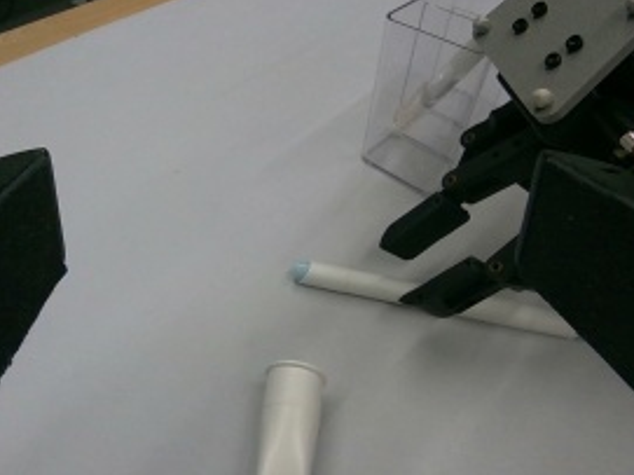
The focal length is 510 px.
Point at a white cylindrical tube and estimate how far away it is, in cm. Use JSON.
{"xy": [295, 380], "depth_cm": 21.2}
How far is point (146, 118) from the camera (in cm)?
38.4
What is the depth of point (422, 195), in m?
0.32
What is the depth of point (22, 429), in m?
0.22
